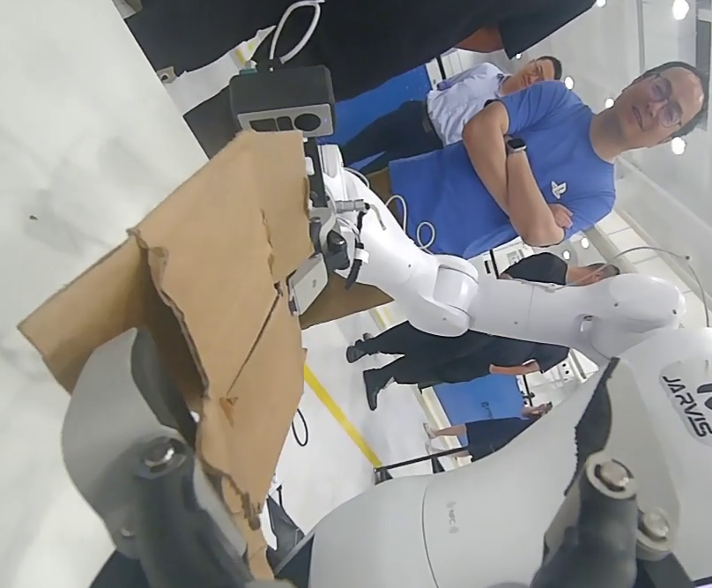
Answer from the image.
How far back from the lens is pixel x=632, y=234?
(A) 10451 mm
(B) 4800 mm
B
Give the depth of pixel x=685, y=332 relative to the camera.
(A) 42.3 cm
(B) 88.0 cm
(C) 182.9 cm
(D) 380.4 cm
A
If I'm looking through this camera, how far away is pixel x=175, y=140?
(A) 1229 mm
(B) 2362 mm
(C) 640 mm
C
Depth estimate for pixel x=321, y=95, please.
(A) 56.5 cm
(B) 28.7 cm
B
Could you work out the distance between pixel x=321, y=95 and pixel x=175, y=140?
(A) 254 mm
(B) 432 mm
B
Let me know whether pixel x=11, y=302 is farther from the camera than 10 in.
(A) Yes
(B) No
A
